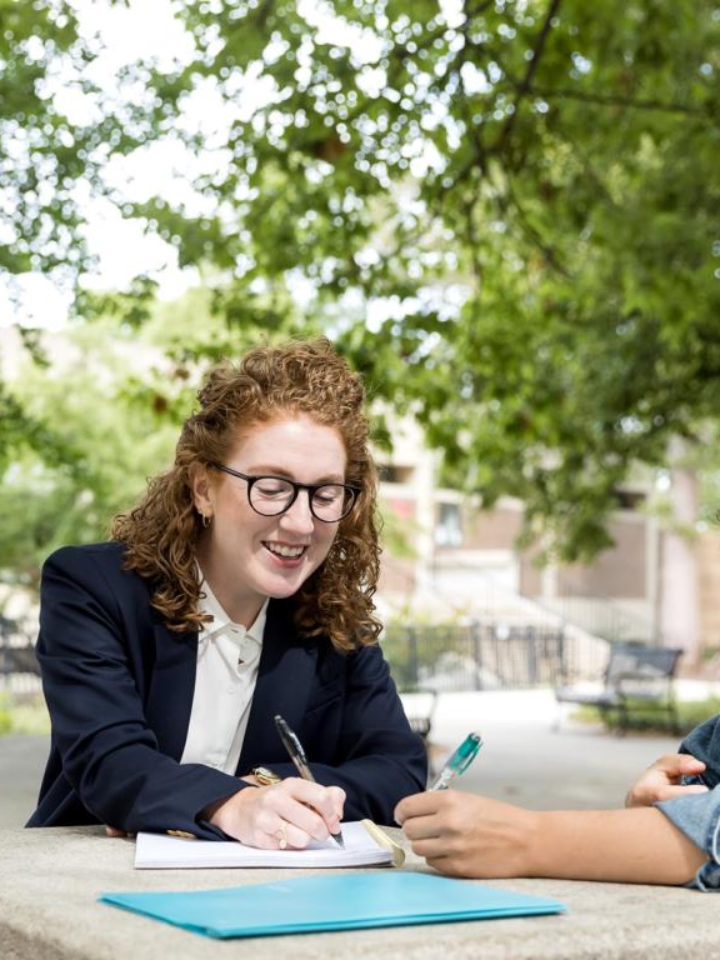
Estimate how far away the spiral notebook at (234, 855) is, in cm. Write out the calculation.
Edge pixels: (133, 860), (397, 845)
Actual size ~ 35.8 cm
Apparent size = sqrt((397 - 133)**2 + (860 - 845)**2) = 264 px
Focal length ~ 1590 px
Distance from the camera = focal length * actual size / apparent size = 1590 * 35.8 / 264 = 215.6 cm
